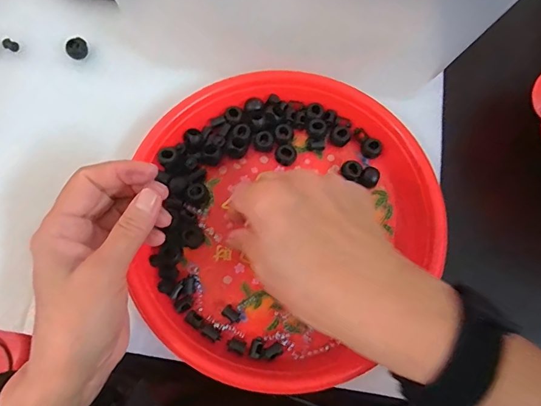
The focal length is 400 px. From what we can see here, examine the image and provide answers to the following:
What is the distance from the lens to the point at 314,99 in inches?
13.58

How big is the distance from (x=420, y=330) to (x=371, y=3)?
0.686 feet

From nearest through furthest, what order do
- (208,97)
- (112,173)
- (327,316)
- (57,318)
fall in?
(327,316)
(57,318)
(112,173)
(208,97)

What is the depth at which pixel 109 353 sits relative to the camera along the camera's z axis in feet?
0.759

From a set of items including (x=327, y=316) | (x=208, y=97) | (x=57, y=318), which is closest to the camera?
(x=327, y=316)

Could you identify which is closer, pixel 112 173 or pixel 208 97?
pixel 112 173

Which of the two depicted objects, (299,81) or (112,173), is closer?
(112,173)

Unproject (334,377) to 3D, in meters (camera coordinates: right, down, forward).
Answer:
(0.044, 0.119, 0.274)

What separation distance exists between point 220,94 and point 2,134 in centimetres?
19.3

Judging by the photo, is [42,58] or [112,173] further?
[42,58]

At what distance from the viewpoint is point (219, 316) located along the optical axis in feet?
0.984

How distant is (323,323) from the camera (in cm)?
18.9

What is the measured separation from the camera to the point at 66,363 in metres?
0.212

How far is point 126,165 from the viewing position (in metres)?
0.249

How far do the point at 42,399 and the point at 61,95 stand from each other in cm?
25.4

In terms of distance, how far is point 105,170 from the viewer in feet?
0.814

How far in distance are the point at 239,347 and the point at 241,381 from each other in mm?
29

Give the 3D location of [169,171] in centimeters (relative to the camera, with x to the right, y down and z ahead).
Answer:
(-8.1, -2.5, 32.1)

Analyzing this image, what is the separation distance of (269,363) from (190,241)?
0.108 meters

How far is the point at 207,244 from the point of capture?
0.314 m

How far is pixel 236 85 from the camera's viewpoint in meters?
0.334

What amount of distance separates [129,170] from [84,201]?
1.28 inches

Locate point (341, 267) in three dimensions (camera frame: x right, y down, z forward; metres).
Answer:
(0.033, 0.030, 0.188)
